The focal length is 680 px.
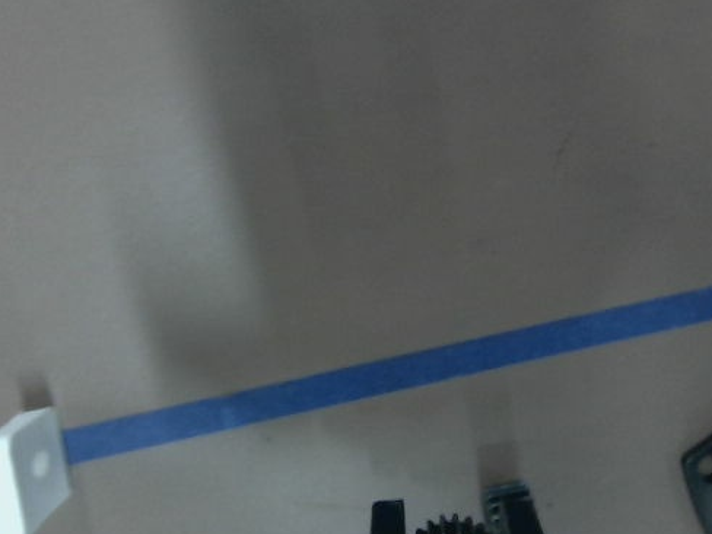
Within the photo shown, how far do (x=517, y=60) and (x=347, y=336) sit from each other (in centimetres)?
8.3

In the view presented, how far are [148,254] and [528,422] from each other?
0.370 feet

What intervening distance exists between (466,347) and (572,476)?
0.171ft

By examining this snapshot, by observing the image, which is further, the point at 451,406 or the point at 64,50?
the point at 451,406

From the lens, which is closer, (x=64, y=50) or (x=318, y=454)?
(x=64, y=50)

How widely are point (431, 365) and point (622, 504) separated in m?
0.074

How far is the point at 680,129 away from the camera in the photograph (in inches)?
6.92

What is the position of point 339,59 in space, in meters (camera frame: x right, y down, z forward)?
(-0.004, -0.051, 0.168)

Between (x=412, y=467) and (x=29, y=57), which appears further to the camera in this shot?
(x=412, y=467)

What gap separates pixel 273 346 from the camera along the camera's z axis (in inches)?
7.11

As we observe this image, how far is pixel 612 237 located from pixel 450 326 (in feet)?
0.164

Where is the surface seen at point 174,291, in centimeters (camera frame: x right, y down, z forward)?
(-4.6, 0.6, 17.7)

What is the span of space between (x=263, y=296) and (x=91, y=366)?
0.048 meters

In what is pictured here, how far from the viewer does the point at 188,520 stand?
188 millimetres

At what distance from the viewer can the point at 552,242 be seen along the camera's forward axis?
0.588ft

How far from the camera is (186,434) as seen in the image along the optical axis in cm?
18.4

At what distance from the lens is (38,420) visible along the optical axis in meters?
0.171

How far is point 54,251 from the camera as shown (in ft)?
0.568

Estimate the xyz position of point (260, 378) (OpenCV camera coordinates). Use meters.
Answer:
(-0.026, 0.030, 0.182)

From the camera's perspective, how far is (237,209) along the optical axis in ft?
0.570

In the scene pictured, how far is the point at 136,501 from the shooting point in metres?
0.186
